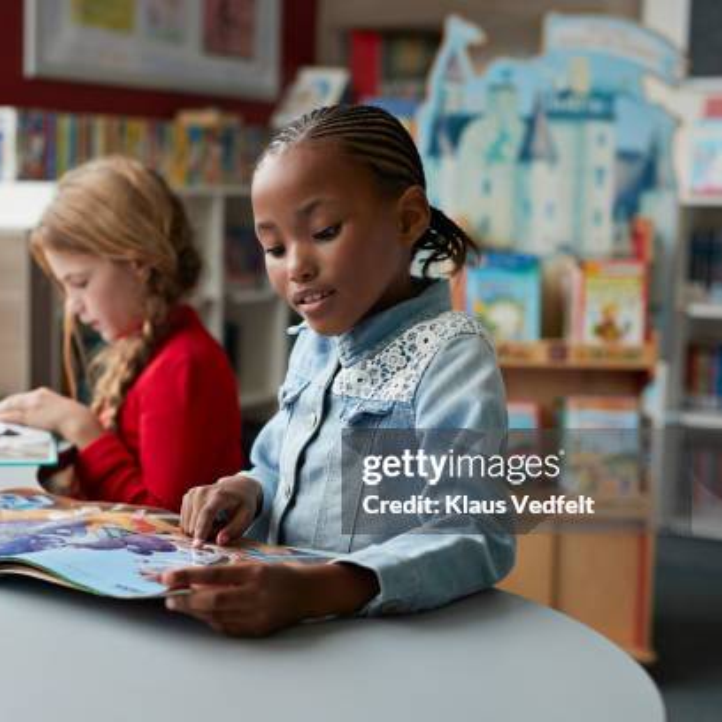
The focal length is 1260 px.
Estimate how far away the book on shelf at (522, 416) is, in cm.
286.5
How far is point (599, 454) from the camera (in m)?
2.855
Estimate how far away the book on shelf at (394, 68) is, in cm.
503.5
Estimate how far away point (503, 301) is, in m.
2.844
